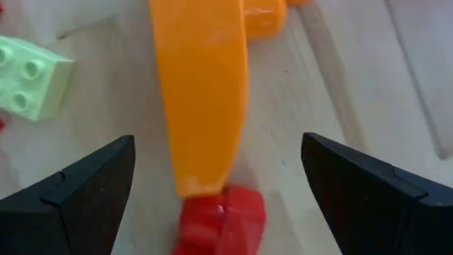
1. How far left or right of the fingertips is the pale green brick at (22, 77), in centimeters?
9.4 cm left to line up with the pale green brick at (22, 77).
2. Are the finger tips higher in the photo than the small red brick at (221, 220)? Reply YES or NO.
YES.
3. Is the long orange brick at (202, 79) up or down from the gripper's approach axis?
In the end effector's frame, the vertical direction toward the long orange brick at (202, 79) is up.
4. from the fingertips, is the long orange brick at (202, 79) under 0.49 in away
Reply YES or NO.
NO
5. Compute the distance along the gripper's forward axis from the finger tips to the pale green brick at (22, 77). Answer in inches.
1.1 in more.
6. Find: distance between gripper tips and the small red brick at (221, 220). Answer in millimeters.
It's 40 mm.
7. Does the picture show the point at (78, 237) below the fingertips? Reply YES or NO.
YES.
